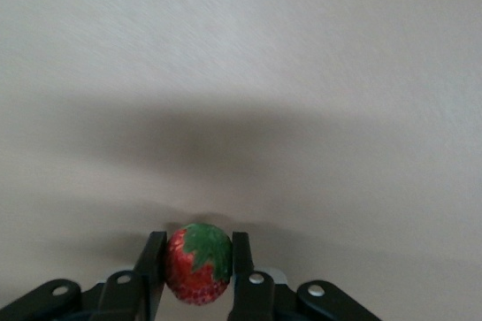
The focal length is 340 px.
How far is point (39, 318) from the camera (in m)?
0.097
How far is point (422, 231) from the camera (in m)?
0.173
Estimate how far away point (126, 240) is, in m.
0.168
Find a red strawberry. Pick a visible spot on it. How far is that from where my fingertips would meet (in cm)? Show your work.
Where the fingertips would meet: pixel (197, 252), depth ≈ 16.4 cm
Red strawberry: pixel (200, 248), depth ≈ 13.6 cm
Ahead = object depth − fingertip depth = 13.6 − 16.4 = -2.8 cm
Right of the fingertips ≈ 0.3 cm
Down from the fingertips ≈ -1.3 cm
Total distance = √(ahead² + right² + down²) = √((-2.8)² + 0.3² + (-1.3)²) = 3.1 cm
